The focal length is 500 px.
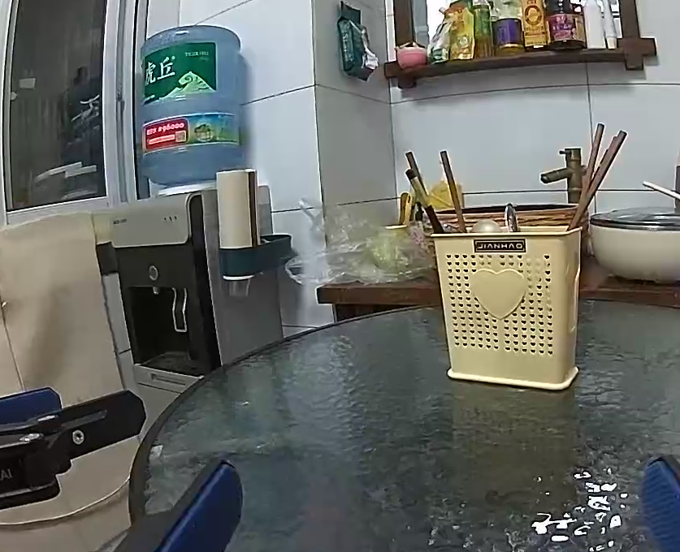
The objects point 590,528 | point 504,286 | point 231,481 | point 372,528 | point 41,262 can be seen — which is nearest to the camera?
point 231,481

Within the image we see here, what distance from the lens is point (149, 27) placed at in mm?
1279

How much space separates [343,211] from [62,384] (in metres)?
0.823

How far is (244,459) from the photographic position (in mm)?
399

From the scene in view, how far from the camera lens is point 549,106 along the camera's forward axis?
1.238m

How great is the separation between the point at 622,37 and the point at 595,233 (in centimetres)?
62.5

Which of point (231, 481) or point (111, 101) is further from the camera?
point (111, 101)

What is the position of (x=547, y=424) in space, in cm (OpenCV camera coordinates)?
(17.3, 12.5, 38.2)

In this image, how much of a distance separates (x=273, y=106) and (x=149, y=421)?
0.882 metres

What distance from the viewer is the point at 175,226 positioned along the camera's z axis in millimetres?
1053

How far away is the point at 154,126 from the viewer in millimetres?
1099

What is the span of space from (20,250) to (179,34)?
612 millimetres

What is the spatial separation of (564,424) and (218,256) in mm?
872

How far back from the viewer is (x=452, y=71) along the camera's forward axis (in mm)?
1329

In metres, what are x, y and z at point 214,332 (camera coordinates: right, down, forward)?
(-0.287, 0.122, 1.109)

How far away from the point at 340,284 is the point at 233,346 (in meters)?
0.291

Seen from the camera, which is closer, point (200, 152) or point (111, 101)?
point (200, 152)

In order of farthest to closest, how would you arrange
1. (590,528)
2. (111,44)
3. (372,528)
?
(111,44) → (372,528) → (590,528)

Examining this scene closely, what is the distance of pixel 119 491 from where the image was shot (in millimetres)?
1172

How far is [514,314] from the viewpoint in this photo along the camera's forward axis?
46.1cm

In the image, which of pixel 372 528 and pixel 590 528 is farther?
pixel 372 528

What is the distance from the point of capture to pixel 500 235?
0.450m

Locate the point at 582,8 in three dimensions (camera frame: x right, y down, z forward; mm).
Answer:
(589, -719, 1057)
